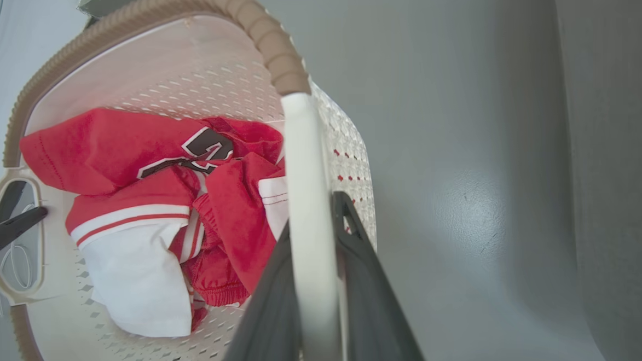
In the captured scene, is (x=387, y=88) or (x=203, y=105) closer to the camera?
(x=203, y=105)

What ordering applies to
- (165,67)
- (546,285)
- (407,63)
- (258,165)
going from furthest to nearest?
(407,63), (546,285), (258,165), (165,67)

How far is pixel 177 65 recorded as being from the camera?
6.11 inches

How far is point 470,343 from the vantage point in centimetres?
31.8

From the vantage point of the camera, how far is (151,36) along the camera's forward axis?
129 mm

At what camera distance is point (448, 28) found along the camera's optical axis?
1.176ft

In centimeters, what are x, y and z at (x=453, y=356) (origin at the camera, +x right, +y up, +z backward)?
(16.2, -21.5, -32.4)

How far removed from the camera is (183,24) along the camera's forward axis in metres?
0.12

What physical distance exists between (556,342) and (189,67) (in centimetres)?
43.5

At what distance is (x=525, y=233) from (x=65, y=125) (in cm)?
44.8

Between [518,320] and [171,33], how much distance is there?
41.6cm

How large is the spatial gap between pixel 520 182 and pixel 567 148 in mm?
60

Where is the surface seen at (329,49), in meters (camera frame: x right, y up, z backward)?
(0.014, 0.211, -0.426)

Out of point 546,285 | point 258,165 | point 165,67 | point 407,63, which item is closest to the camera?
point 165,67

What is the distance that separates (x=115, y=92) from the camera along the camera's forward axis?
17.5 centimetres

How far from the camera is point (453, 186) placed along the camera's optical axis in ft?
1.11

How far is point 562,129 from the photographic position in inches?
11.74

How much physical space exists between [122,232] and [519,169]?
0.40 m

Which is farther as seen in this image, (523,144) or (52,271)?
(523,144)

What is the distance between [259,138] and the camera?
8.98 inches

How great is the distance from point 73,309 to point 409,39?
19.20 inches

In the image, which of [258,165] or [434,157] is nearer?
[258,165]

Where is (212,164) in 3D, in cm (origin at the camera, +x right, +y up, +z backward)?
(-8.8, 1.3, -21.6)
